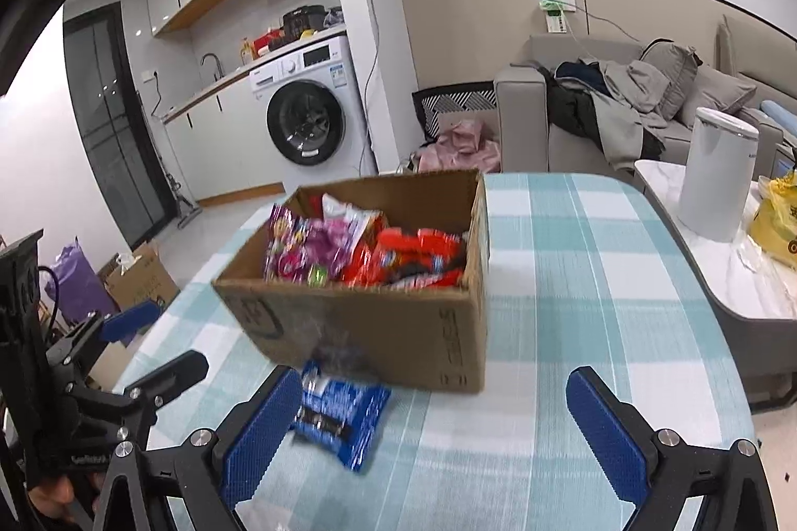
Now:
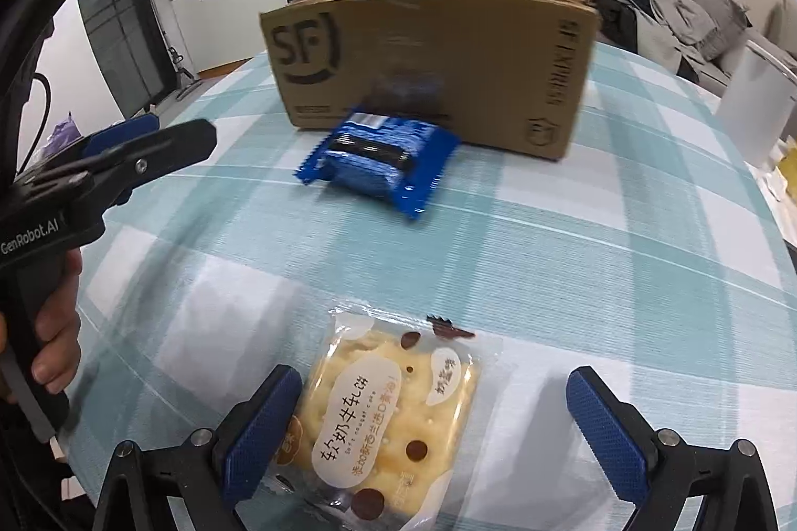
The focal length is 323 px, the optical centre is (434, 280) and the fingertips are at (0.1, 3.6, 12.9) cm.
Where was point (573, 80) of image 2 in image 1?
[465, 346]
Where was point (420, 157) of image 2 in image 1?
[353, 424]
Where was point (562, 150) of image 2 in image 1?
[477, 386]
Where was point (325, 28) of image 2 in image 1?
[263, 309]
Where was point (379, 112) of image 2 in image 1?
[324, 370]
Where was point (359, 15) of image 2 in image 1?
[285, 305]
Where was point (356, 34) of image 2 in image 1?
[288, 317]
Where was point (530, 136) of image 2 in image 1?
[445, 383]
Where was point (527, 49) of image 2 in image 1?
[419, 331]
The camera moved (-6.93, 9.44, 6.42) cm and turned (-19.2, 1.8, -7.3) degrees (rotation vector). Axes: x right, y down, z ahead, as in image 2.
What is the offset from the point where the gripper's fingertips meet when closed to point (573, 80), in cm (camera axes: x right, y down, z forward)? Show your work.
In image 1: (465, 346)
Lens distortion: too large to triangulate
Depth by eye ~ 15.0 cm
Right of the camera ~ 8.2 cm
Down from the camera ~ -11.8 cm
Offset = (right, down, depth) - fingertips = (8.2, -11.8, 15.0) - (0.1, 3.6, 12.9) = (8.1, -15.4, 2.1) cm
Between the fingers? no
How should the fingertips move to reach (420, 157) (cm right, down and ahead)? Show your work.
In image 1: (353, 424)
Lens distortion: too large to triangulate
Depth by eye ~ 18.2 cm
Right of the camera ~ -0.8 cm
Down from the camera ~ -7.3 cm
Offset = (right, down, depth) - fingertips = (-0.8, -7.3, 18.2) - (0.1, 3.6, 12.9) = (-0.9, -10.9, 5.3) cm
Between the fingers? no
